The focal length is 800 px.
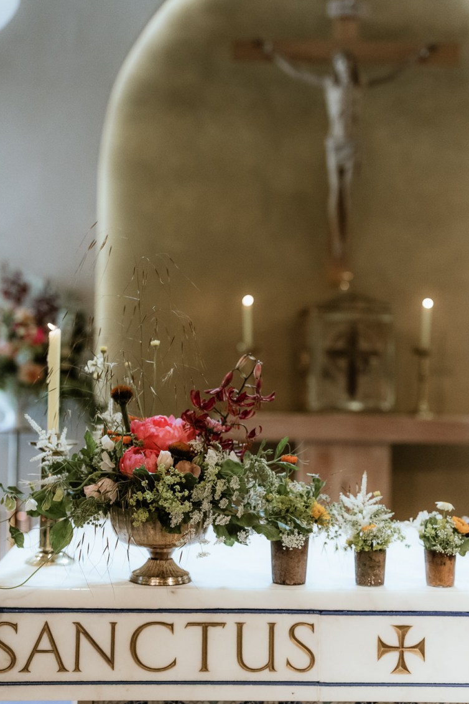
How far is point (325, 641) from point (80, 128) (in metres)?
3.85

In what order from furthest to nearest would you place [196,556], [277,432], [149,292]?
[277,432]
[149,292]
[196,556]

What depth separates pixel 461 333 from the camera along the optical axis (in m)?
4.91

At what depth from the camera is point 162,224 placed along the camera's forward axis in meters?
4.86

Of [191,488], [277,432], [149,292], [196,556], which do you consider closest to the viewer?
[191,488]

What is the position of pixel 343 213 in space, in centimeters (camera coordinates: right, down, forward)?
(65, -83, 479)

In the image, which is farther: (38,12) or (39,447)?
(38,12)

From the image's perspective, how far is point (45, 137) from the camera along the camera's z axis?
472cm

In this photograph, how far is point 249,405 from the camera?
1.53 metres

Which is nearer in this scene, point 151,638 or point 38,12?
point 151,638

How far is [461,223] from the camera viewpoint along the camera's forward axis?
4.95 metres

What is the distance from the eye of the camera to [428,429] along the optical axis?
432 cm

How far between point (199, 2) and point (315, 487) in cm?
406

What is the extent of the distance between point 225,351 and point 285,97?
1608mm

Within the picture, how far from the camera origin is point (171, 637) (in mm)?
1571

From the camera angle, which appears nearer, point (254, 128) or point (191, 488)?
point (191, 488)

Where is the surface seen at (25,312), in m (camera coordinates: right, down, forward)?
(-1.08, -0.21, 4.13)

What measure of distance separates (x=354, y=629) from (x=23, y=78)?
4.11 meters

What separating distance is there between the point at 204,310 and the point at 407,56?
194cm

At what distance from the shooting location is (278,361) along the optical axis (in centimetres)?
484

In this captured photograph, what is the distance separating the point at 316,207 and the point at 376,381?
116cm

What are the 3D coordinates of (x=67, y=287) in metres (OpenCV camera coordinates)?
(-0.94, -0.36, 4.54)

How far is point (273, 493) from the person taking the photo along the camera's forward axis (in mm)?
1604
